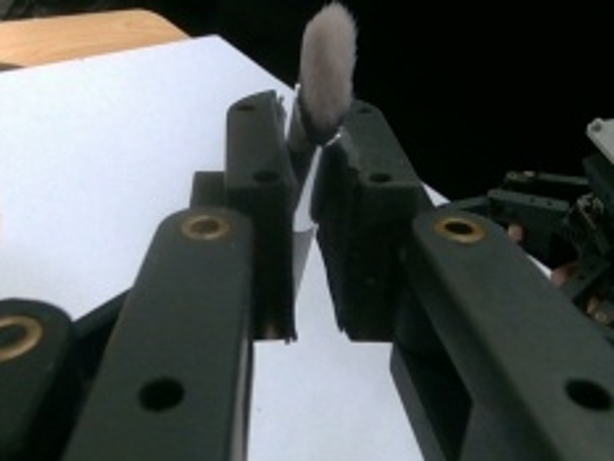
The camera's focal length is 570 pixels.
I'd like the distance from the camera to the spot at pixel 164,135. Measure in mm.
That's 446 mm.
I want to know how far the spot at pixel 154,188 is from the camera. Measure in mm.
I'd estimate 393 mm.
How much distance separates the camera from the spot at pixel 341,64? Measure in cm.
Roughly 8.8 cm from the viewpoint.
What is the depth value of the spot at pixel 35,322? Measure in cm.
The depth is 6.2 cm.
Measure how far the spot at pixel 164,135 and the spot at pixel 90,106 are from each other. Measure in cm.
Estimated: 6.1 cm.
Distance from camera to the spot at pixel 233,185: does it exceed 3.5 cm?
yes
